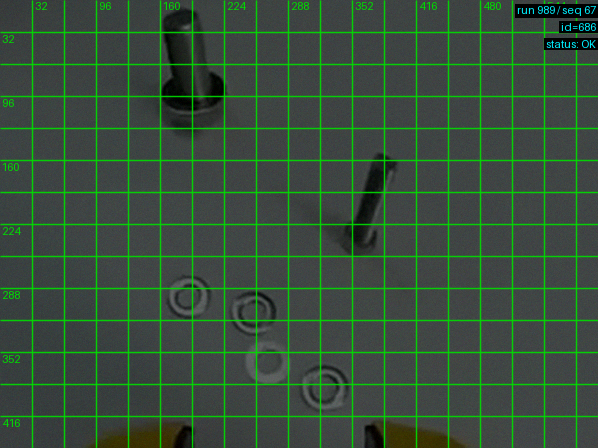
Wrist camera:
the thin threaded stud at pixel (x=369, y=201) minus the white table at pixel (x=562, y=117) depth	-3.7 in
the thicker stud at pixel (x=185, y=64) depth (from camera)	8.1 in
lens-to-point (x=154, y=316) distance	7.1 in
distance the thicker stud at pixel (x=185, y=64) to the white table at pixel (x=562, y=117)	9.8 in
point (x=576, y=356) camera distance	7.0 in
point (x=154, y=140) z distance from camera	9.1 in
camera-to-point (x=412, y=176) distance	8.8 in
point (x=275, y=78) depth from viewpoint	10.1 in
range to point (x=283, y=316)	7.2 in
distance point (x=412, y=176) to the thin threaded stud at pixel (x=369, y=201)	2.7 in
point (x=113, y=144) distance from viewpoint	9.0 in
